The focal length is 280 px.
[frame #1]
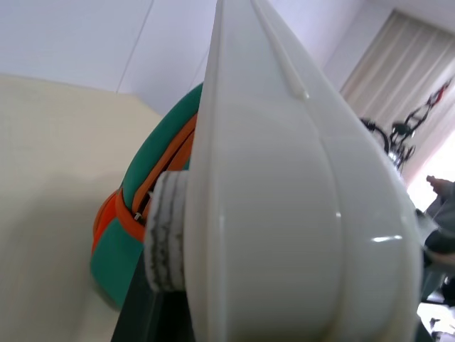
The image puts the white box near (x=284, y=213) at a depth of fifty-eight millimetres.
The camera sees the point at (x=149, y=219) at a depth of sixty-four millimetres.
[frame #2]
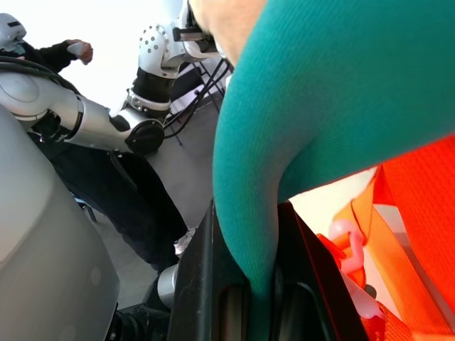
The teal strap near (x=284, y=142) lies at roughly fifty-eight millimetres from the camera.
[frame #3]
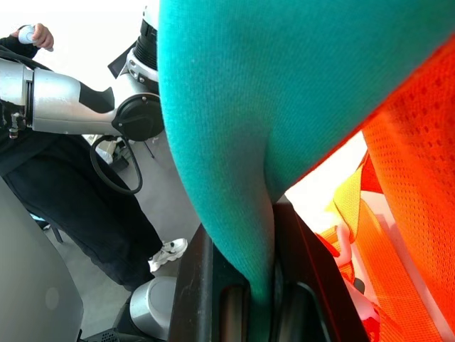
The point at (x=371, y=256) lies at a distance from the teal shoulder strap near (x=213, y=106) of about two hundred forty-six millimetres.
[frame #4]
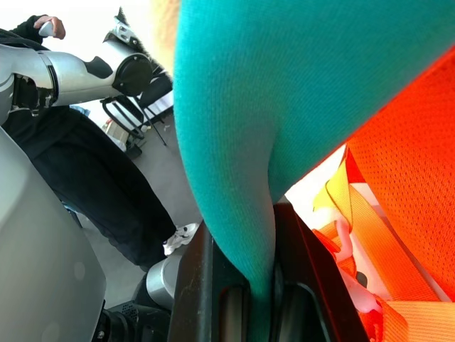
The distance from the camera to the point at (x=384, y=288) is two hundred one millimetres.
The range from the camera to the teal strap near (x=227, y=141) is fifty-five millimetres.
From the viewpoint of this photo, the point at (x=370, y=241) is two hundred twenty-four millimetres away.
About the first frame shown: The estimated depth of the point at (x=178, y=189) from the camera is sixty-six millimetres.
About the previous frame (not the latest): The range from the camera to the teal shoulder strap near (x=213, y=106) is fifty-five millimetres.
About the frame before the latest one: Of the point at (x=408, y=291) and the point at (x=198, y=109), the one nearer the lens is the point at (x=198, y=109).
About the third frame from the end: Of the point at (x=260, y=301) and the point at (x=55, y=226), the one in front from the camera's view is the point at (x=260, y=301).
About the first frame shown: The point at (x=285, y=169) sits sixty-three millimetres from the camera.
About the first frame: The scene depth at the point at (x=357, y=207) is sixty-one millimetres.
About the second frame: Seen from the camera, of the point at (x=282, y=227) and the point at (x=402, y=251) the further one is the point at (x=402, y=251).
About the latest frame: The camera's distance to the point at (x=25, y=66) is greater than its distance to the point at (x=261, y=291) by two hundred twenty-three millimetres.
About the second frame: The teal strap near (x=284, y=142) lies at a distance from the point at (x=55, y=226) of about two hundred fifty-two millimetres.
